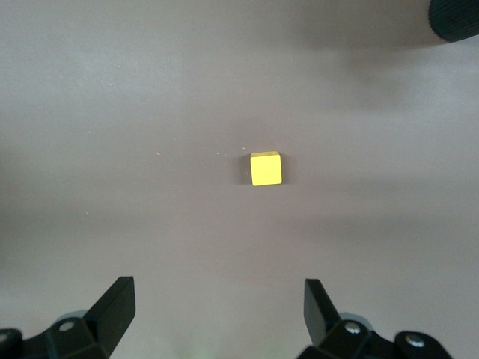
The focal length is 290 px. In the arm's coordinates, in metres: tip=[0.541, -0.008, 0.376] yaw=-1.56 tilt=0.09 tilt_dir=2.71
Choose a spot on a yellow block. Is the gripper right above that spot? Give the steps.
Yellow block: at (265, 162)
Where the gripper would land: (241, 173)
Error right in the picture ≈ 0.040 m
Error up in the picture ≈ 0.027 m
Picture right, in the arm's axes = (cos(yaw), sin(yaw)) = (cos(-1.56), sin(-1.56)) = (0.011, -1.000)
Picture up, in the arm's axes = (-sin(yaw), cos(yaw)) = (1.000, 0.011)
Move = error right * picture right + error up * picture up = 0.040 * (0.011, -1.000) + 0.027 * (1.000, 0.011) = (0.027, -0.040) m
Goal = tip + move = (0.541, -0.008) + (0.027, -0.040) = (0.568, -0.048) m
Distance to move = sqrt(0.027^2 + (-0.040)^2) = 0.048 m
Lined up (within 0.02 m)? 0.048 >= 0.02, so no
